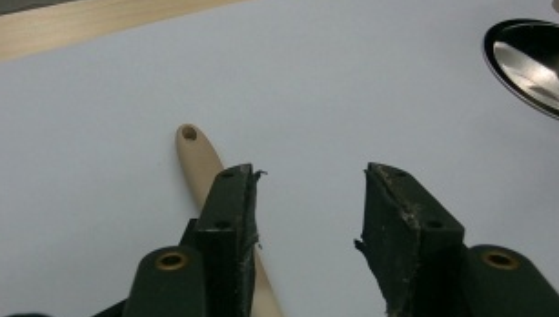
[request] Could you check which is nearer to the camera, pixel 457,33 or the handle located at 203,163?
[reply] The handle located at 203,163
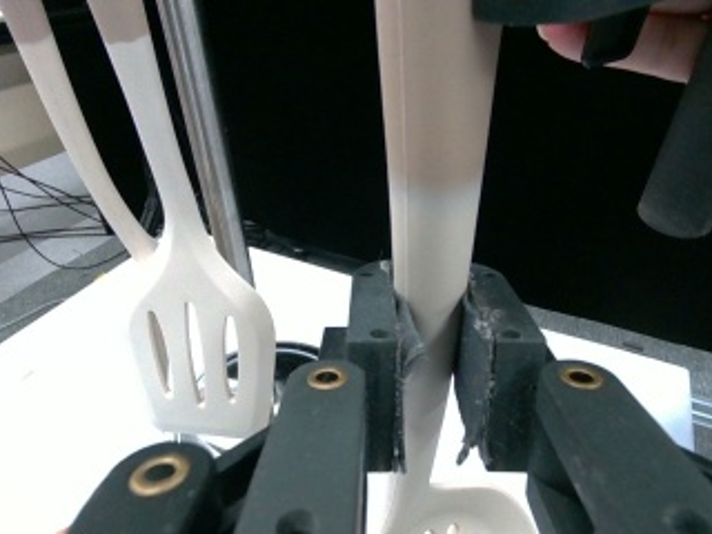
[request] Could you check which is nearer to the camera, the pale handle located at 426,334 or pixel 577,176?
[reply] The pale handle located at 426,334
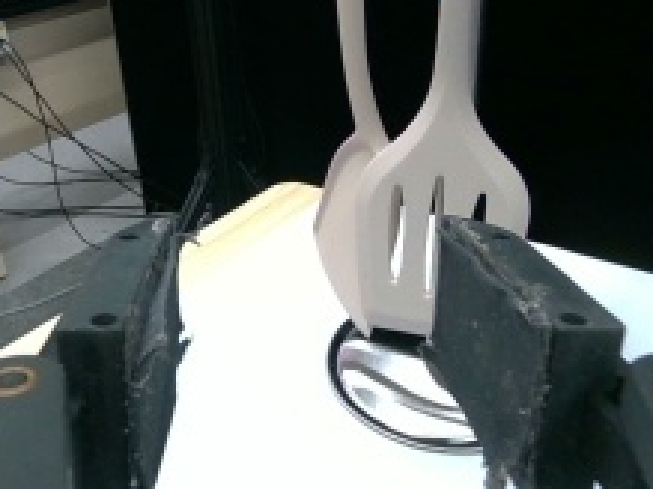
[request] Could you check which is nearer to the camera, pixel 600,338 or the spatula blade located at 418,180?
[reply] Pixel 600,338
